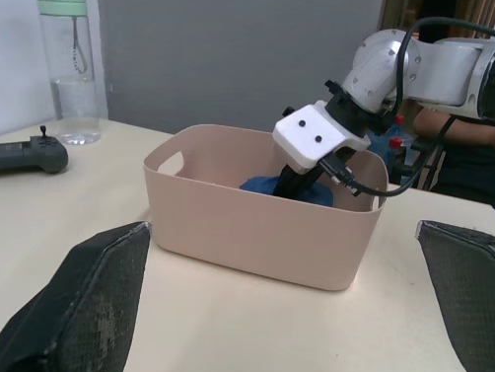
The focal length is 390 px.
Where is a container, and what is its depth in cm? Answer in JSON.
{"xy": [308, 245], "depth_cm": 34.3}
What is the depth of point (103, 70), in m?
0.849
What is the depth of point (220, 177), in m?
0.512
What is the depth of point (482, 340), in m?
0.074
